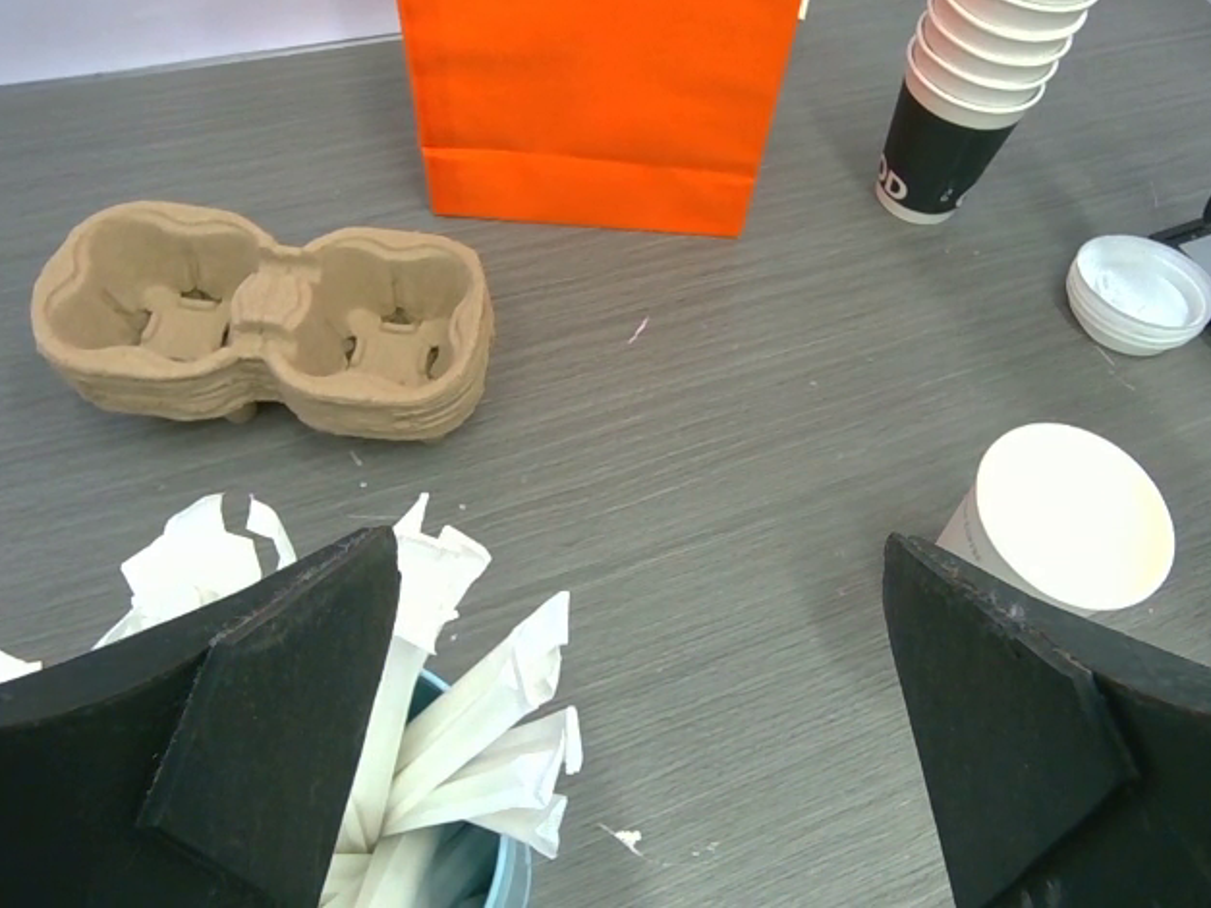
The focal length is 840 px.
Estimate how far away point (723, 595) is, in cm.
44.2
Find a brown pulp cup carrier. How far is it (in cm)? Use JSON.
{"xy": [199, 319], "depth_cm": 44.8}
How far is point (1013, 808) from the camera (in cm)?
9.7
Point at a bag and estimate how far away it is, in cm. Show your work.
Location: (593, 85)
Opposite edges: (416, 109), (771, 109)
Size in the image = 771 − 416 = 355 px
Real size ≈ 20.9 cm
Depth = focal length × real size ÷ size in the image = 840 × 20.9 ÷ 355 = 49.5 cm
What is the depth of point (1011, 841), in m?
0.098
